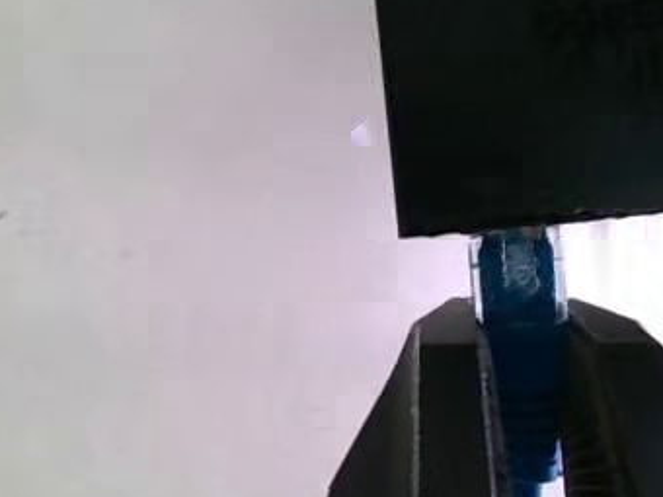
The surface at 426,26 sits 0.08 meters from the camera.
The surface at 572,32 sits 0.08 meters from the camera.
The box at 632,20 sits 0.08 meters from the camera.
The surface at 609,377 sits 0.07 meters from the camera.
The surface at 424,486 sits 0.06 meters from the camera.
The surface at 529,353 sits 0.08 meters from the camera.
